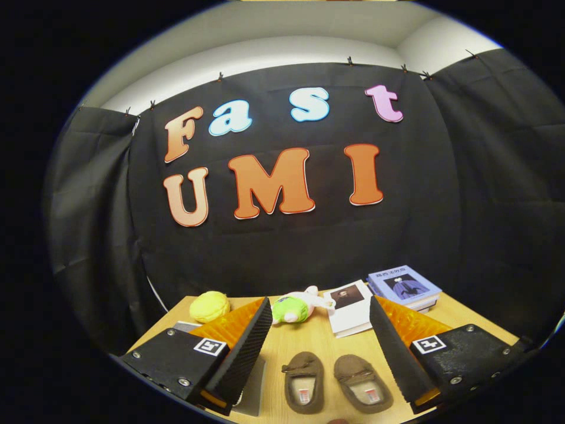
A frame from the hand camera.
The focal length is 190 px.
<question>In this picture, how far from the camera is the spot at (330, 242) in m?</question>
<answer>0.826 m</answer>
<question>Estimate the camera's range to the spot at (384, 255). In m, please.</question>
<answer>0.801 m</answer>
<question>What's the distance from my viewpoint to the spot at (409, 116) in m?</question>
<answer>0.738 m</answer>
<question>Estimate the true distance between the spot at (384, 255) and the spot at (409, 116). In m, please.</question>
<answer>0.862 m</answer>
<question>Camera-to-spot at (336, 236) range in m?</question>
<answer>0.822 m</answer>
<question>Order the spot at (251, 180) and the spot at (332, 328) by distance to the camera: which is closest?</question>
<answer>The spot at (332, 328)</answer>
<question>How far is the spot at (371, 254) from me, looking through this camera in m?</question>
<answer>0.807 m</answer>
